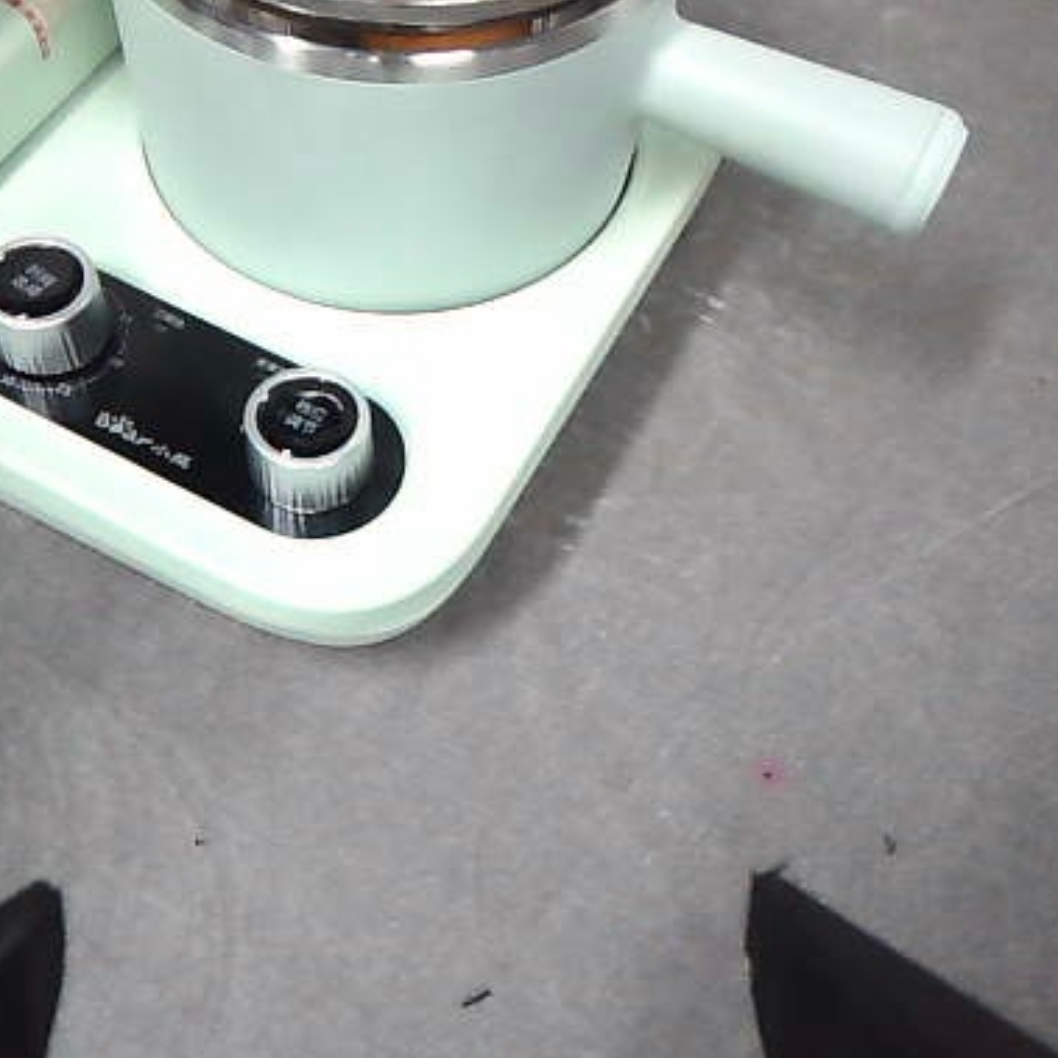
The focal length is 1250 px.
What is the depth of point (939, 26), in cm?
51.5
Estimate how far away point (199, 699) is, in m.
0.366
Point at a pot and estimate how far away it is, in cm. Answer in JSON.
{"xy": [372, 149], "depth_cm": 31.2}
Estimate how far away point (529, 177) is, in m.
0.330
